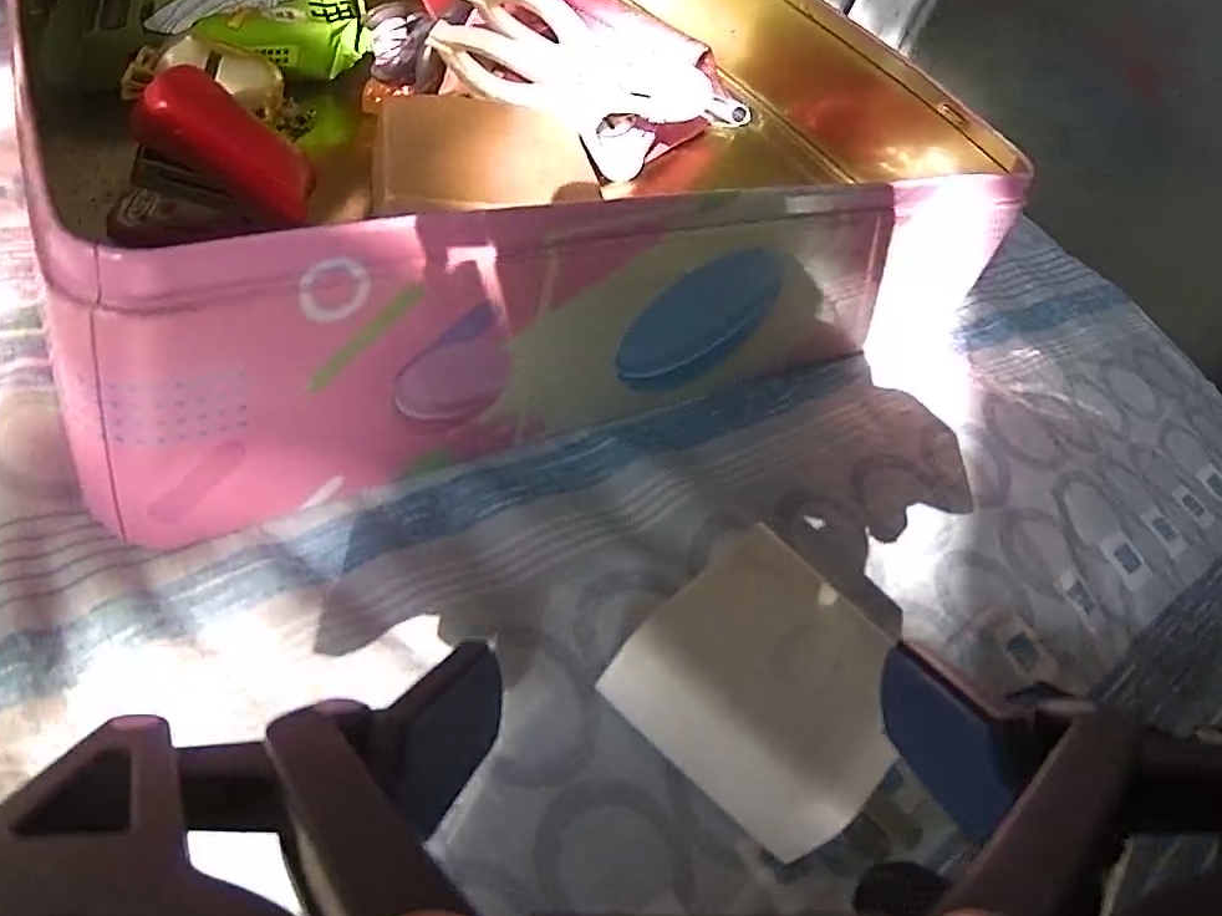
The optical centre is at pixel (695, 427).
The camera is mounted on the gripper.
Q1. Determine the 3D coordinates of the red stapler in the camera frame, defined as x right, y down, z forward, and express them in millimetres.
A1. -125, -79, 208

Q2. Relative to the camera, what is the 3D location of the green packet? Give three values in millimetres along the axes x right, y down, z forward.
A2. -164, -151, 279

